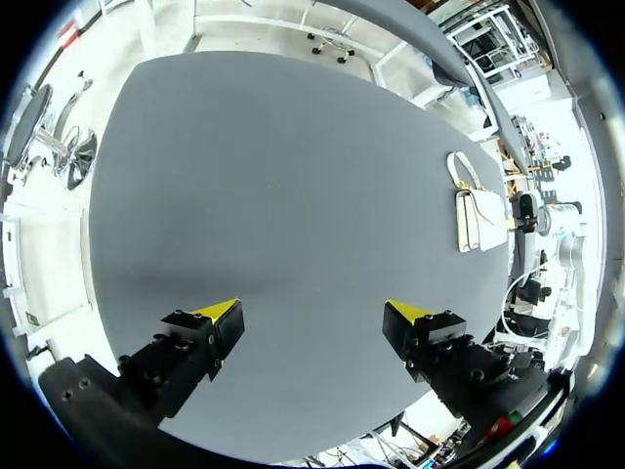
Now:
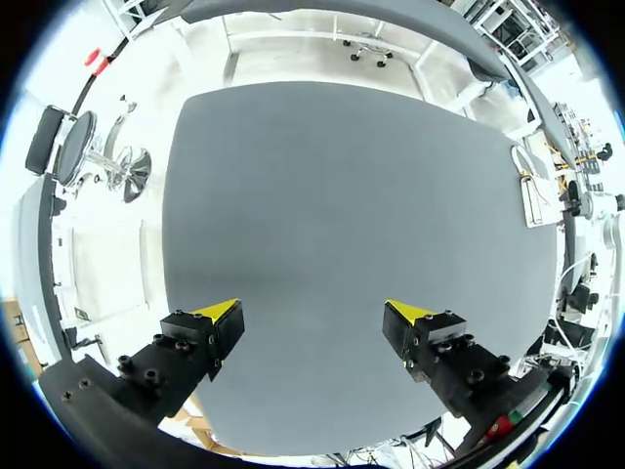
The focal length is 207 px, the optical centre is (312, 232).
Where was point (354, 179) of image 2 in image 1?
[306, 155]
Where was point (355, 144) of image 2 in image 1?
[311, 119]
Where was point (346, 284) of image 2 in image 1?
[295, 274]
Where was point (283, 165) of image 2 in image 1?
[228, 135]
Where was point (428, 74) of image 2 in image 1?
[386, 76]
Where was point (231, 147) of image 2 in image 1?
[174, 113]
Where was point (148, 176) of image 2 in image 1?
[92, 160]
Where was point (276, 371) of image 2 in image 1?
[223, 379]
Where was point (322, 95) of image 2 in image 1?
[282, 68]
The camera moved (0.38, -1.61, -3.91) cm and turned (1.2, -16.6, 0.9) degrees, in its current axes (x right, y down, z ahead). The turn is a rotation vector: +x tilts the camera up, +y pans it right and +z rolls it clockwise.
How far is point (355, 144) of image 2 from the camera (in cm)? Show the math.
Same point in image 1: (311, 119)
Lens distortion: too large to triangulate
Depth by eye: about 27.7 cm
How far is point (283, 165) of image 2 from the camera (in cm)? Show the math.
Same point in image 1: (228, 135)
Lens distortion: too large to triangulate
Depth by eye: about 26.4 cm
